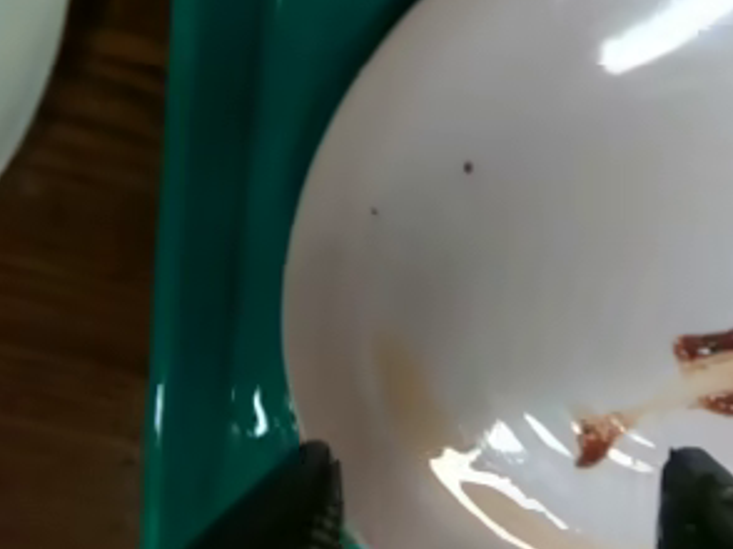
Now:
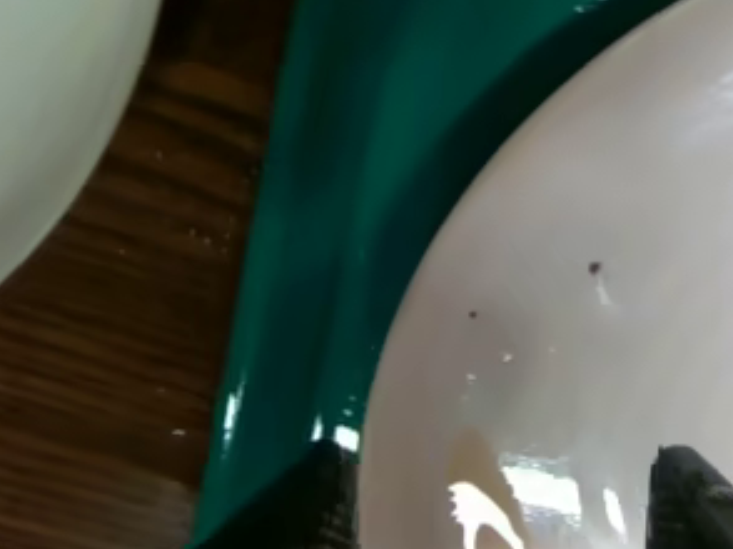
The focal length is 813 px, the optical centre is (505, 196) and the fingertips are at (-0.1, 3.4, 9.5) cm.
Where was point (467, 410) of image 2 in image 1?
[377, 303]
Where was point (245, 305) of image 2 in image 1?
[170, 218]
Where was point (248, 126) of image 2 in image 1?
[159, 76]
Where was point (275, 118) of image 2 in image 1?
[171, 66]
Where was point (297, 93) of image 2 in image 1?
[188, 46]
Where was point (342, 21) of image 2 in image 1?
out of view
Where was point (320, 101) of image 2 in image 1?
[209, 49]
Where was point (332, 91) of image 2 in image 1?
[219, 40]
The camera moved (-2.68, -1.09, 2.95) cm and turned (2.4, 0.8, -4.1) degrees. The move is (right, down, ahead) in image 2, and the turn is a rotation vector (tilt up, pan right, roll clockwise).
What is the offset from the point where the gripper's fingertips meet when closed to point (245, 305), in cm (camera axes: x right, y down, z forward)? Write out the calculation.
Same point in image 1: (170, 218)
Lens distortion: small
Corrected for the turn = (170, 218) rotated by (-2.4, -0.8, 4.1) degrees = (154, 228)
Shift in x = 154 - 245 = -91 px
Pixels from centre = 154 - 505 = -351 px
Depth = (focal length · move right - pixels from centre · move ahead) / shift = (813 · (-2.68) - (-351) · 2.95) / (-91) = (-2178.84 - (-1035.45)) / (-91) = -1143.39 / (-91) = 12.6 cm
Right of the camera = (x - centre x) · depth / focal length = (245 - 505) · 12.6 / 813 = -4.0 cm
Down from the camera = (y - centre y) · depth / focal length = (305 - 196) · 12.6 / 813 = 1.7 cm
Offset = (right, down, depth) - fingertips = (-4.0, 1.7, 12.6) - (-0.1, 3.4, 9.5) = (-3.9, -1.7, 3.1) cm
Between the fingers? no
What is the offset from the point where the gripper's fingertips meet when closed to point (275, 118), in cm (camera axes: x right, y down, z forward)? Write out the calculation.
Same point in image 1: (171, 66)
Lens distortion: small
Corrected for the turn = (171, 66) rotated by (-2.4, -0.8, 4.1) degrees = (169, 76)
Shift in x = 169 - 275 = -106 px
Pixels from centre = 169 - 505 = -336 px
Depth = (focal length · move right - pixels from centre · move ahead) / shift = (813 · (-2.68) - (-336) · 2.95) / (-106) = (-2178.84 - (-991.2)) / (-106) = -1187.64 / (-106) = 11.2 cm
Right of the camera = (x - centre x) · depth / focal length = (275 - 505) · 11.2 / 813 = -3.2 cm
Down from the camera = (y - centre y) · depth / focal length = (118 - 196) · 11.2 / 813 = -1.1 cm
Offset = (right, down, depth) - fingertips = (-3.2, -1.1, 11.2) - (-0.1, 3.4, 9.5) = (-3.1, -4.5, 1.7) cm
Between the fingers? no
